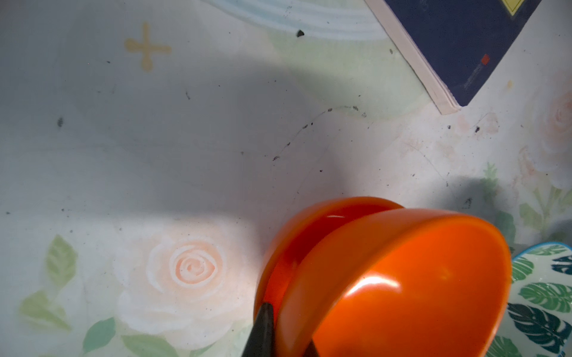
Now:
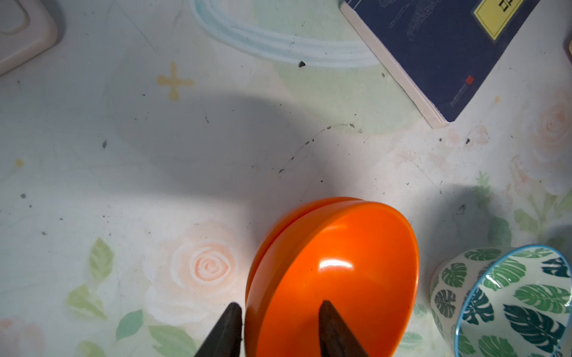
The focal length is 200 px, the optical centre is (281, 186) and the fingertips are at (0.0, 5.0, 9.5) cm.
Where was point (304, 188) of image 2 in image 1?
[301, 179]
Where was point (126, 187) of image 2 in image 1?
[89, 175]
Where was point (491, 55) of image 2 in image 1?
[508, 33]
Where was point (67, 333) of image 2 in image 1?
[22, 347]
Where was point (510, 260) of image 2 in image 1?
[520, 257]
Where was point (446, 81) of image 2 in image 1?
[460, 61]
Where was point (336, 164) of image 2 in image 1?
[337, 152]
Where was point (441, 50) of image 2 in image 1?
[457, 24]
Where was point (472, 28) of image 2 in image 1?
[489, 1]
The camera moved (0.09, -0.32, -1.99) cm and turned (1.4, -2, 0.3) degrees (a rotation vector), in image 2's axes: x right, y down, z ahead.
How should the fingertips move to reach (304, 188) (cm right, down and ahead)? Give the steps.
In image 1: (301, 179)
Lens distortion: small
With the camera's turn undone = (301, 179) rotated by (-1.4, 2, -0.3) degrees = (308, 184)
Shift in x = 308 − 304 = 4 px, too small to triangulate
Estimated depth ≈ 16.9 cm
Right of the camera = (x − centre x) × depth ÷ focal length = (304 − 281) × 16.9 ÷ 200 = 1.9 cm
Down from the camera = (y − centre y) × depth ÷ focal length = (188 − 186) × 16.9 ÷ 200 = 0.2 cm
Offset = (right, down, depth) − fingertips = (1.9, 0.2, 16.9) − (0.0, 5.0, 9.5) = (1.9, -4.8, 7.4) cm
Between the fingers? no
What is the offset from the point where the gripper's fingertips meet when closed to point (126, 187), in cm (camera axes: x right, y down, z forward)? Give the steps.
In image 1: (89, 175)
Lens distortion: small
With the camera's turn undone = (89, 175) rotated by (-1.4, 2, -0.3) degrees = (102, 181)
Shift in x = 102 − 126 = -24 px
Pixels from centre = 102 − 281 = -179 px
Depth = (focal length × move right − pixels from centre × move ahead) ÷ shift = (200 × 0.09 − (-179) × (-1.99)) ÷ (-24) = (18 − 356.21) ÷ (-24) = -338.21 ÷ (-24) = 14.1 cm
Right of the camera = (x − centre x) × depth ÷ focal length = (126 − 281) × 14.1 ÷ 200 = -10.9 cm
Down from the camera = (y − centre y) × depth ÷ focal length = (187 − 186) × 14.1 ÷ 200 = 0.1 cm
Offset = (right, down, depth) − fingertips = (-10.9, 0.1, 14.1) − (0.0, 5.0, 9.5) = (-10.9, -4.9, 4.6) cm
Between the fingers? no
